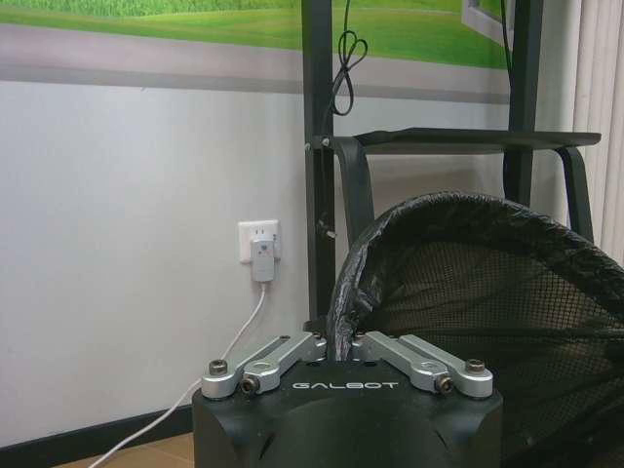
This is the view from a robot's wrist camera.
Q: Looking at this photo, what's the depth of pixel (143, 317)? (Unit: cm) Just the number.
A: 73.3
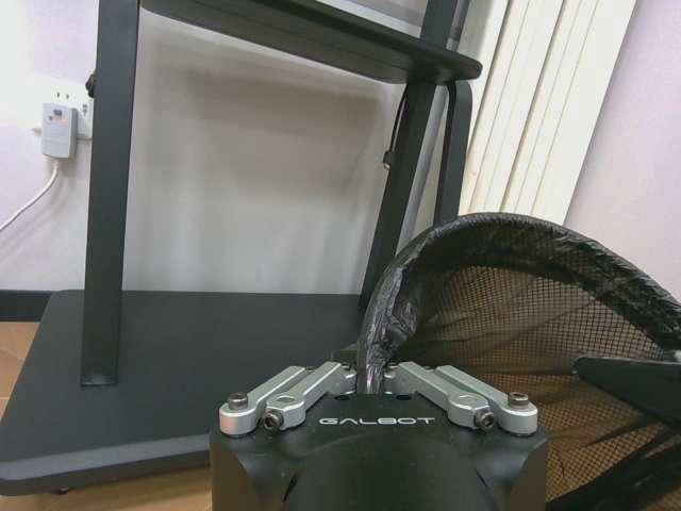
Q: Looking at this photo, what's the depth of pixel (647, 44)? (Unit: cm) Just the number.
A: 89.4
